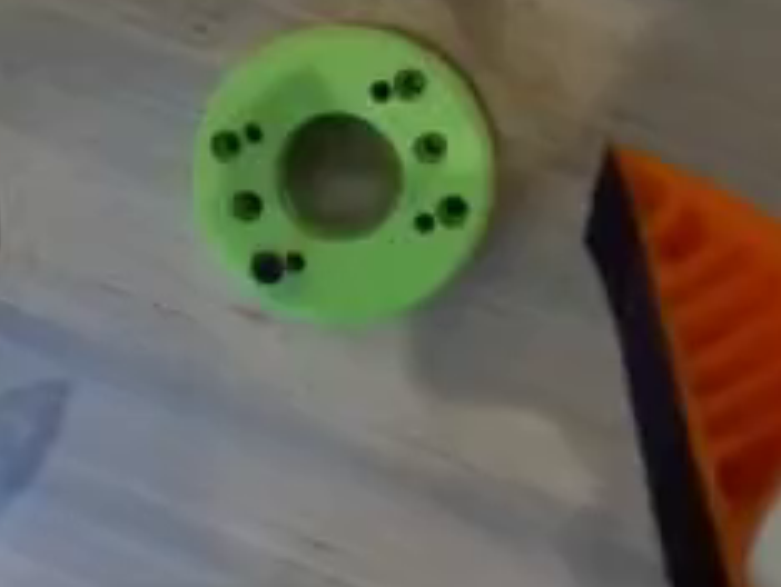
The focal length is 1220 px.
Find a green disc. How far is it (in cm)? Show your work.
Position in the image: (345, 161)
Endpoints: (195, 175), (492, 175)
Size in the image = 492 − 195 = 297 px
Physical size ≈ 8.7 cm
Distance from the camera = focal length × physical size ÷ size in the image = 1220 × 8.7 ÷ 297 = 35.7 cm
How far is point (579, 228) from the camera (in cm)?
36.1
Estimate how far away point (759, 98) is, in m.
0.35
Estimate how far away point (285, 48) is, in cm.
35.4
